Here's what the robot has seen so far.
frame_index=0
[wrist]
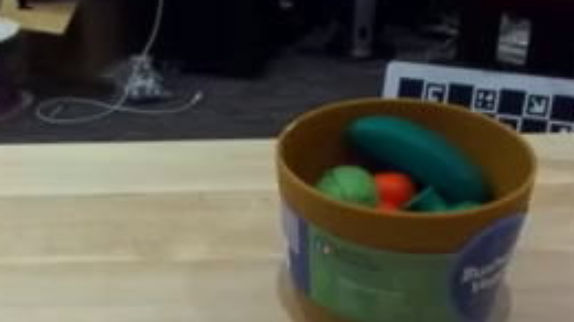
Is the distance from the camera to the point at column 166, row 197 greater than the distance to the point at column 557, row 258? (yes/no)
Yes.
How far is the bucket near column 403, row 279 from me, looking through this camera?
The camera is 404 millimetres from the bucket near column 403, row 279.
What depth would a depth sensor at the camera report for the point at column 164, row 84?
It's roughly 3539 millimetres from the lens.
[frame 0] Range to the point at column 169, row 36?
About 3554 millimetres.
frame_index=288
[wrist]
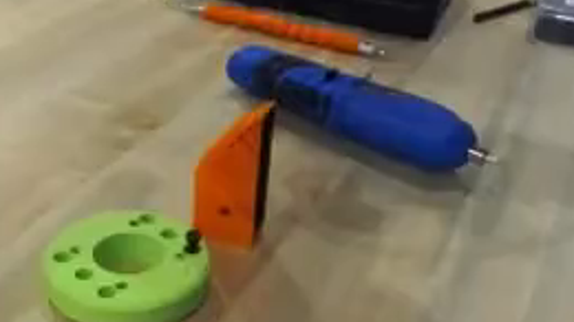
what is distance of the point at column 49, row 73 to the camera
About 665 millimetres from the camera.
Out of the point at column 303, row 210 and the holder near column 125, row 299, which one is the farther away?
The point at column 303, row 210 is farther.
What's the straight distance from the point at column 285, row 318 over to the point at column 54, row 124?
Looks like 261 millimetres.
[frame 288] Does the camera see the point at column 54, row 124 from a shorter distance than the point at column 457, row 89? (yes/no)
Yes.
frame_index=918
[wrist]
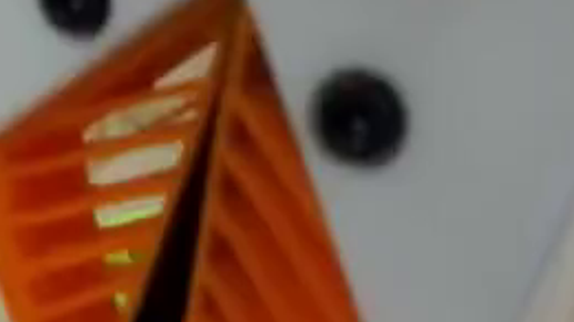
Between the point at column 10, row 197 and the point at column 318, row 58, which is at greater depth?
That's the point at column 10, row 197.
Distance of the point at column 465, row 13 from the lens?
Roughly 93 millimetres from the viewpoint.
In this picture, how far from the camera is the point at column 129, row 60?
Somewhere near 122 millimetres.
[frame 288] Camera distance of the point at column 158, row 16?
Around 803 millimetres.
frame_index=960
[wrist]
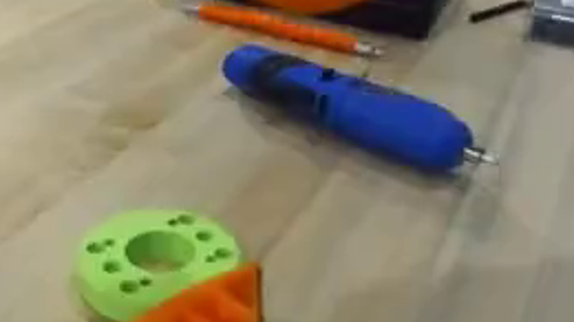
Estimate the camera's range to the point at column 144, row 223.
456 millimetres, roughly.
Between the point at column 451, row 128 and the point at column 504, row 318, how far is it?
Around 159 millimetres, point to point.
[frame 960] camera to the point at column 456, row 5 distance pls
The point at column 456, row 5 sits about 912 millimetres away.
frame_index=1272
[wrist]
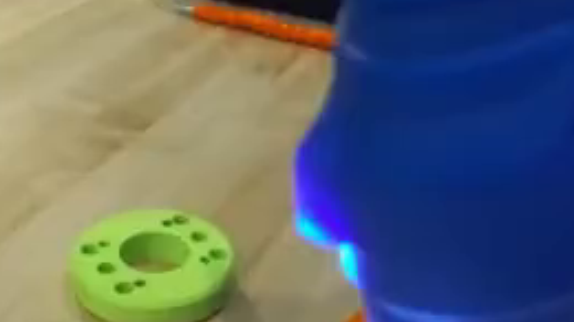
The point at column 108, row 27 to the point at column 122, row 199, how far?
297 millimetres
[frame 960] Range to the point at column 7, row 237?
465 millimetres from the camera.
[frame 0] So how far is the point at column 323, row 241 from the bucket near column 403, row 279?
I get 45 millimetres.
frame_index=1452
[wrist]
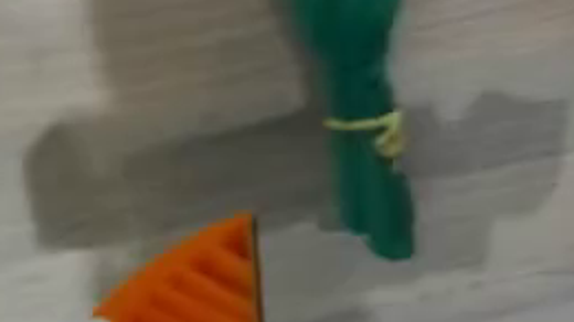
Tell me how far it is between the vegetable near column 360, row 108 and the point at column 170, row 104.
Straight line: 62 millimetres.
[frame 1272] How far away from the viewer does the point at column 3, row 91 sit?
Estimated at 630 millimetres.
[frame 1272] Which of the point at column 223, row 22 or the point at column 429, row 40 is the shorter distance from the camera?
Pretty sure it's the point at column 429, row 40.
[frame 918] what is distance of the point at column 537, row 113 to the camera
Estimated at 93 millimetres.
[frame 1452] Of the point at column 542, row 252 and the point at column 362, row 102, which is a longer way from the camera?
Farther: the point at column 542, row 252
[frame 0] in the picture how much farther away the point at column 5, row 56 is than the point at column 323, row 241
The gap is 2794 millimetres.
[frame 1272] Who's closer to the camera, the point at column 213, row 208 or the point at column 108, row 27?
The point at column 213, row 208 is closest.
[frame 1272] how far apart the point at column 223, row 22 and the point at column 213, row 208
Somewhere around 336 millimetres.
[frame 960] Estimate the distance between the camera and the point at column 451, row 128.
The point at column 451, row 128 sits about 560 millimetres away.
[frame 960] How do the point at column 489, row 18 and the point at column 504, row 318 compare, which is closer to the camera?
The point at column 504, row 318.
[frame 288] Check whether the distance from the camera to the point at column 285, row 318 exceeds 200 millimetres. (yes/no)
Yes.
